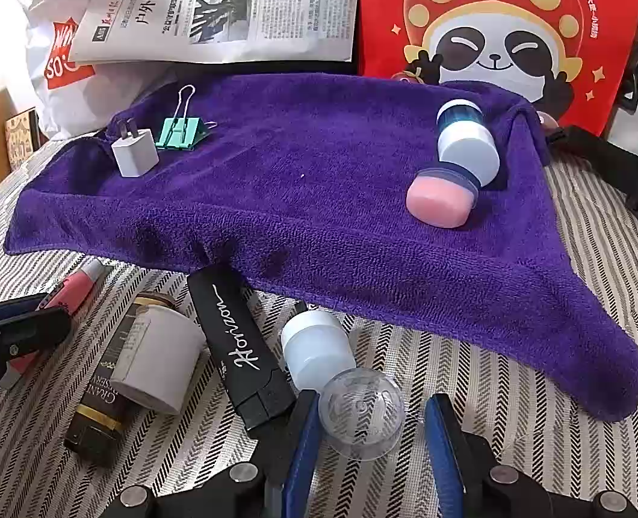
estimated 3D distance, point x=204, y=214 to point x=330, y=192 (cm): 8.4
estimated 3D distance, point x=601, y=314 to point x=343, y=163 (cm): 17.7
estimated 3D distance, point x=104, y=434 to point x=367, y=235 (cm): 12.2
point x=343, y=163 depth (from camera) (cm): 23.5
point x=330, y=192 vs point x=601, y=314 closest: point x=601, y=314
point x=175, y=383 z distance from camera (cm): 11.6
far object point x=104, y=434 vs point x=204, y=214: point x=204, y=214
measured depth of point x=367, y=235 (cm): 12.9
